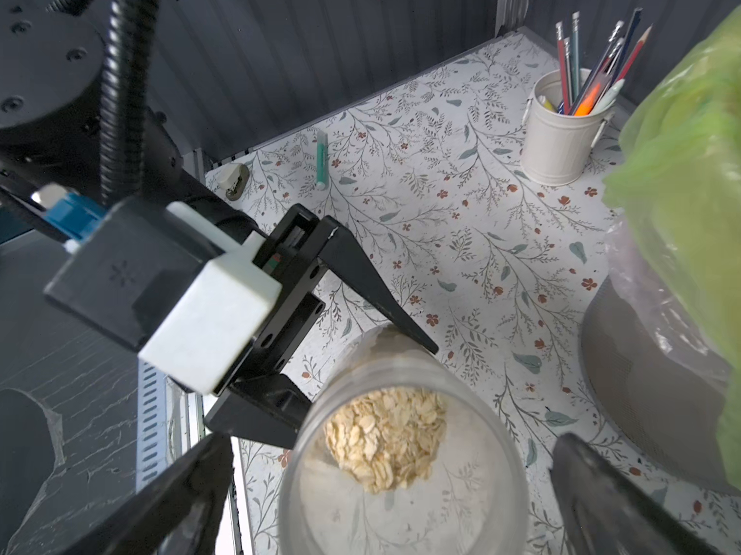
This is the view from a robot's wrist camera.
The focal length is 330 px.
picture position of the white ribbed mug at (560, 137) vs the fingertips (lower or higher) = higher
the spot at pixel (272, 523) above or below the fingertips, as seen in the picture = below
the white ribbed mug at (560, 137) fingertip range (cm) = 43.8
